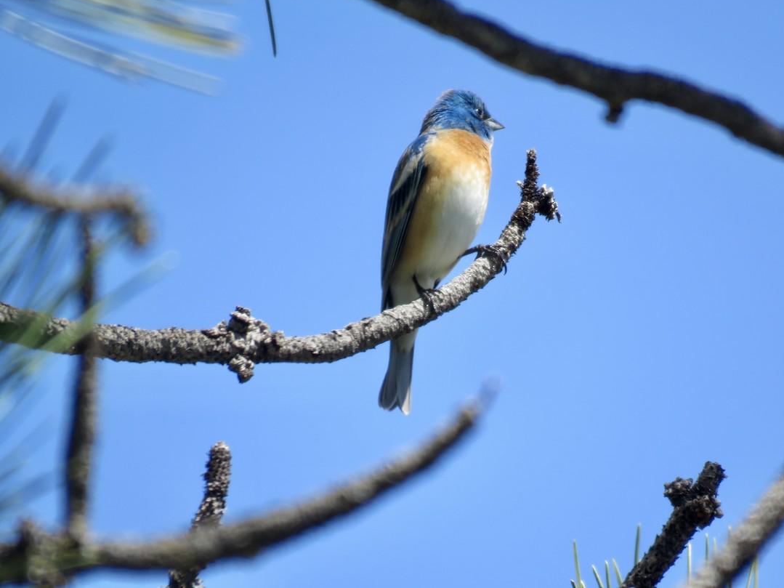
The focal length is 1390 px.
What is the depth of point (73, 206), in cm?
27.2
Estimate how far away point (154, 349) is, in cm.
32.4
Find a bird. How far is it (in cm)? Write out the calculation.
Pixel: (433, 214)
Endpoints: (384, 408), (465, 91)
Span in pixels = sqrt((465 - 384)^2 + (408 - 91)^2) = 327 px
Actual span: about 13.2 cm
Depth = focal length * actual span / span in pixels = 1390 * 13.2 / 327 = 56.1 cm
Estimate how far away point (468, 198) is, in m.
0.55
